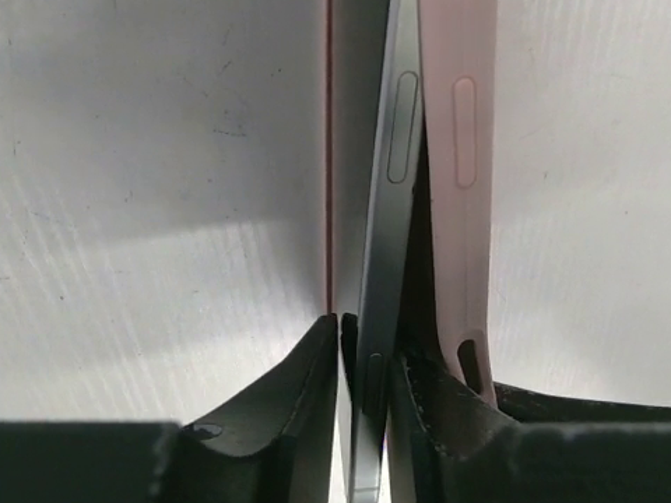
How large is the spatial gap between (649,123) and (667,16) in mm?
34

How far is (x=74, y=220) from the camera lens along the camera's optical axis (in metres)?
0.156

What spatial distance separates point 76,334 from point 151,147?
6.7 cm

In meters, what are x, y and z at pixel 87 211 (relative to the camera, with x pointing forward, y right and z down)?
(0.156, -0.069, -0.011)

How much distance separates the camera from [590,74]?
16.4 cm

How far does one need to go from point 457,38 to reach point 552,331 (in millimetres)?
163

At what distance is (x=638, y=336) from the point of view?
23.2 cm

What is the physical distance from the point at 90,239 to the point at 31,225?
0.015 m

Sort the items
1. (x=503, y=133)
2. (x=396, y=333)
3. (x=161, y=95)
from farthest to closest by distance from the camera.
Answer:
1. (x=503, y=133)
2. (x=161, y=95)
3. (x=396, y=333)

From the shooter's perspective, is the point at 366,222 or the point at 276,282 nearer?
the point at 366,222

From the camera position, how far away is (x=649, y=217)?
0.198m

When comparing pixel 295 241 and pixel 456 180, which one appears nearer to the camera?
pixel 456 180

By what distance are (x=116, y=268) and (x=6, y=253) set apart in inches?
1.13

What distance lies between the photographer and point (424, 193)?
0.101 m

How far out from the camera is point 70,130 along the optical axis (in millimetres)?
144

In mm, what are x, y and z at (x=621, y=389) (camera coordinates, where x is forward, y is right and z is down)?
(248, 135, 65)

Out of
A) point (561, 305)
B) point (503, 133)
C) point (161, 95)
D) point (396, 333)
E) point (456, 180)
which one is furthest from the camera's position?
point (561, 305)

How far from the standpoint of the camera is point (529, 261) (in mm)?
197

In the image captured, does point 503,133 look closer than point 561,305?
Yes

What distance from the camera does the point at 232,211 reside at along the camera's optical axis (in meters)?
0.164

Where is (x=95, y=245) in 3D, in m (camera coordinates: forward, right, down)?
(0.161, -0.069, -0.002)

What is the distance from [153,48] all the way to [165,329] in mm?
87

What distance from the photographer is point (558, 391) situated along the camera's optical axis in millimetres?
239
